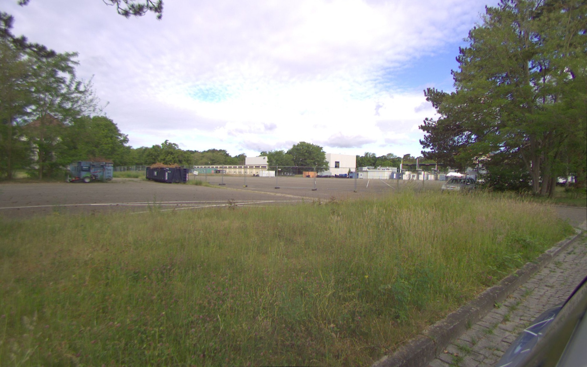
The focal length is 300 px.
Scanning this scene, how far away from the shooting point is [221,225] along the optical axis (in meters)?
5.96

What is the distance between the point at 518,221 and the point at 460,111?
999 inches

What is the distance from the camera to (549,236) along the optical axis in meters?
7.25

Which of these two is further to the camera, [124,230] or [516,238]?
[516,238]

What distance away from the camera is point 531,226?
24.7 ft

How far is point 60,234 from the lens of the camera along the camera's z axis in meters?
4.86

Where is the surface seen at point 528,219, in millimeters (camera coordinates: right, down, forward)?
(5989, 943, 7602)

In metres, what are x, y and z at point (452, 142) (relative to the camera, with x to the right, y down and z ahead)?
(15.53, -3.46, 28.84)

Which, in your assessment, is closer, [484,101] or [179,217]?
[179,217]

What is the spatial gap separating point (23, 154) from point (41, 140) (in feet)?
10.5

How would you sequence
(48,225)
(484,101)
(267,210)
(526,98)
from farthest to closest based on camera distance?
(484,101), (526,98), (267,210), (48,225)

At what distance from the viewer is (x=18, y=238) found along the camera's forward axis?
4.52m

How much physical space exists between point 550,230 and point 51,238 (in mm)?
10566

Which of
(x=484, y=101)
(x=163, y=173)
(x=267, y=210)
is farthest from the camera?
(x=163, y=173)

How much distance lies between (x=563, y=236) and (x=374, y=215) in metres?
5.22

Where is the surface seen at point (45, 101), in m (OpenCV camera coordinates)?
(-17.54, -5.40, 21.84)

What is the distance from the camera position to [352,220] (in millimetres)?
6805

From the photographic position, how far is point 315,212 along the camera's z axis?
26.5ft

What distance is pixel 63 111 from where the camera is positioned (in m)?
22.6

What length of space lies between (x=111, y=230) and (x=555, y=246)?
29.9ft

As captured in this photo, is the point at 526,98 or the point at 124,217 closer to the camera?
the point at 124,217

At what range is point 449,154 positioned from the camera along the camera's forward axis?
29181mm

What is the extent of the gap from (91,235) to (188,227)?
1520 mm
